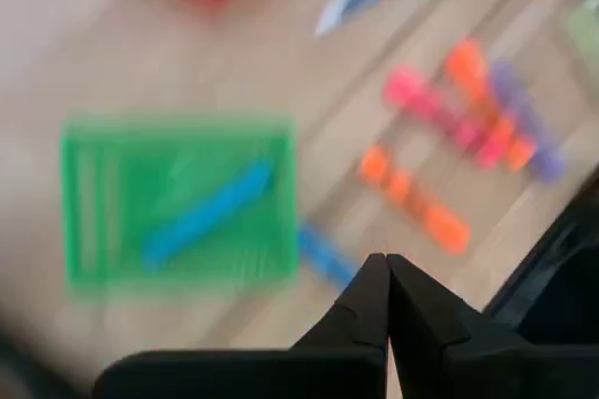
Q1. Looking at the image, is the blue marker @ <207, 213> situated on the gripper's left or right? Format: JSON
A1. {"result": "left"}

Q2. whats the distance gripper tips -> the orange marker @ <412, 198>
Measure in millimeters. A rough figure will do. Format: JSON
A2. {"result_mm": 233}

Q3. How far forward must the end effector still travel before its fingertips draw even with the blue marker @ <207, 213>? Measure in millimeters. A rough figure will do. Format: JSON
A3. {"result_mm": 185}

